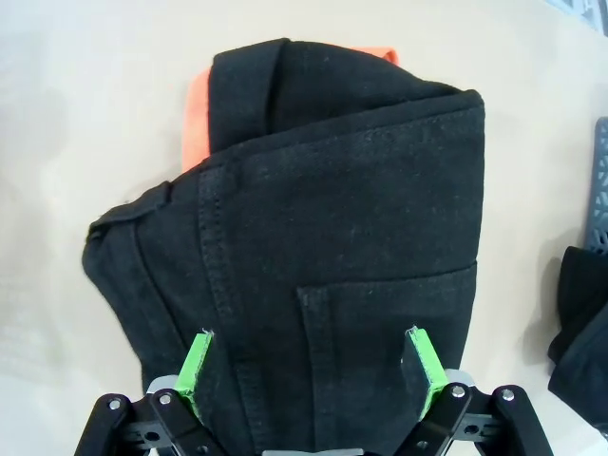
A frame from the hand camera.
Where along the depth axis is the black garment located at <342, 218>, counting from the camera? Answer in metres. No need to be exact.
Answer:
0.13
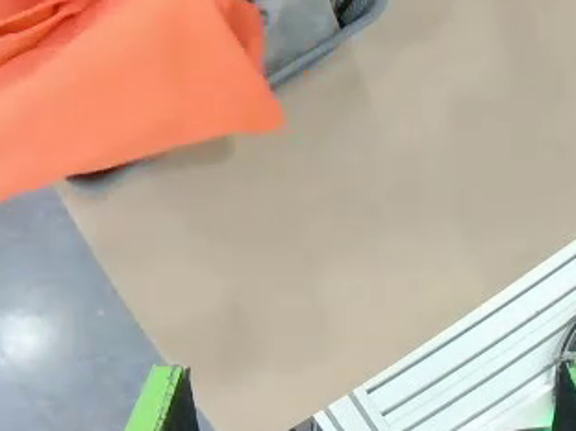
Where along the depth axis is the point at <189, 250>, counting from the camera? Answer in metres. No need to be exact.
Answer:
0.51
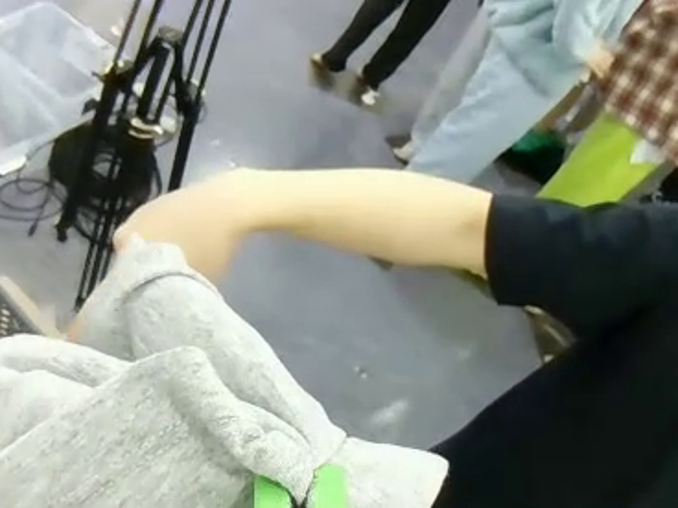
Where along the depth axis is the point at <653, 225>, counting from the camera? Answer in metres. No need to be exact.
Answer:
0.55
